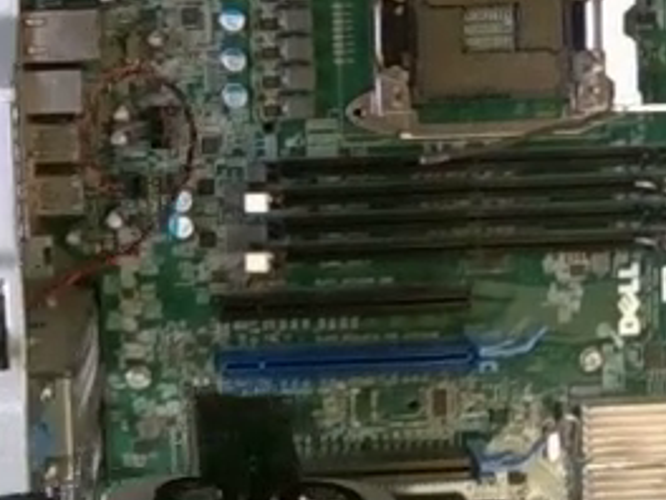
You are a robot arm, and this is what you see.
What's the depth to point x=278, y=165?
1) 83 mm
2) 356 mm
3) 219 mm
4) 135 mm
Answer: 2
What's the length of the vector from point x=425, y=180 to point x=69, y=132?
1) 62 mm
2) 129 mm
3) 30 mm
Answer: 2
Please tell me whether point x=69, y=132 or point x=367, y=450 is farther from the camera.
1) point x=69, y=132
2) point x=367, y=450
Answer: 2
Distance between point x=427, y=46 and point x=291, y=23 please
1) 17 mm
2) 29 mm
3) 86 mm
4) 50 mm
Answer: 4
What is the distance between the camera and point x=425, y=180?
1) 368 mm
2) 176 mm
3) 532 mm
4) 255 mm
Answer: 1
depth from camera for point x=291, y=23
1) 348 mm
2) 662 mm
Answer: 1
